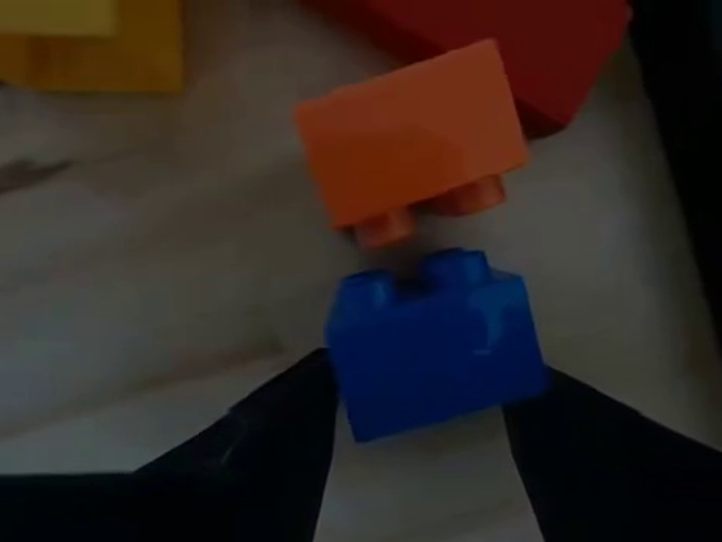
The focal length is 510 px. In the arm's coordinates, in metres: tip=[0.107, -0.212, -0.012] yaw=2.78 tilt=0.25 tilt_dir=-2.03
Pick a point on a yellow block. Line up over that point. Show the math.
Yellow block: at (55, 36)
Going straight down, the gripper lands at: (426, 368)
Error right in the image ≈ -0.058 m
Error up in the image ≈ 0.058 m
Image right, in the arm's axes = (cos(yaw), sin(yaw)) = (cos(2.78), sin(2.78)) = (-0.935, 0.354)
Image up, in the arm's axes = (-sin(yaw), cos(yaw)) = (-0.354, -0.935)
Move = error right · image right + error up · image up = -0.058 · (-0.935, 0.354) + 0.058 · (-0.354, -0.935) = (0.034, -0.075) m
Goal = tip + move = (0.107, -0.212) + (0.034, -0.075) = (0.141, -0.287) m
Distance to move = √(0.034² + (-0.075)²) = 0.082 m
Lined up to begin with (within 0.02 m)? 0.082 ≥ 0.02, so no
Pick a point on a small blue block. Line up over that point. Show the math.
Small blue block: at (435, 356)
Going straight down, the gripper lands at: (426, 368)
Error right in the image ≈ -0.002 m
Error up in the image ≈ 0.010 m
Image right, in the arm's axes = (cos(yaw), sin(yaw)) = (cos(2.78), sin(2.78)) = (-0.935, 0.354)
Image up, in the arm's axes = (-sin(yaw), cos(yaw)) = (-0.354, -0.935)
Move = error right · image right + error up · image up = -0.002 · (-0.935, 0.354) + 0.010 · (-0.354, -0.935) = (-0.002, -0.010) m
Goal = tip + move = (0.107, -0.212) + (-0.002, -0.010) = (0.105, -0.222) m
Distance to move = √((-0.002)² + (-0.010)²) = 0.010 m
Lined up to begin with (within 0.02 m)? 0.010 < 0.02, so yes
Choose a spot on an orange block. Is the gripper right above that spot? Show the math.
Orange block: at (412, 137)
Going straight down, the gripper lands at: (426, 368)
Error right in the image ≈ -0.006 m
Error up in the image ≈ 0.044 m
Image right, in the arm's axes = (cos(yaw), sin(yaw)) = (cos(2.78), sin(2.78)) = (-0.935, 0.354)
Image up, in the arm's axes = (-sin(yaw), cos(yaw)) = (-0.354, -0.935)
Move = error right · image right + error up · image up = -0.006 · (-0.935, 0.354) + 0.044 · (-0.354, -0.935) = (-0.010, -0.043) m
Goal = tip + move = (0.107, -0.212) + (-0.010, -0.043) = (0.097, -0.255) m
Distance to move = √((-0.010)² + (-0.043)²) = 0.044 m
Lined up (within 0.02 m)? 0.044 ≥ 0.02, so no
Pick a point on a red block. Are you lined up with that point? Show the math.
Red block: at (548, 59)
Going straight down, the gripper lands at: (426, 368)
Error right in the image ≈ 0.019 m
Error up in the image ≈ 0.060 m
Image right, in the arm's axes = (cos(yaw), sin(yaw)) = (cos(2.78), sin(2.78)) = (-0.935, 0.354)
Image up, in the arm's axes = (-sin(yaw), cos(yaw)) = (-0.354, -0.935)
Move = error right · image right + error up · image up = 0.019 · (-0.935, 0.354) + 0.060 · (-0.354, -0.935) = (-0.039, -0.049) m
Goal = tip + move = (0.107, -0.212) + (-0.039, -0.049) = (0.068, -0.261) m
Distance to move = √((-0.039)² + (-0.049)²) = 0.063 m
Lined up (within 0.02 m)? 0.063 ≥ 0.02, so no
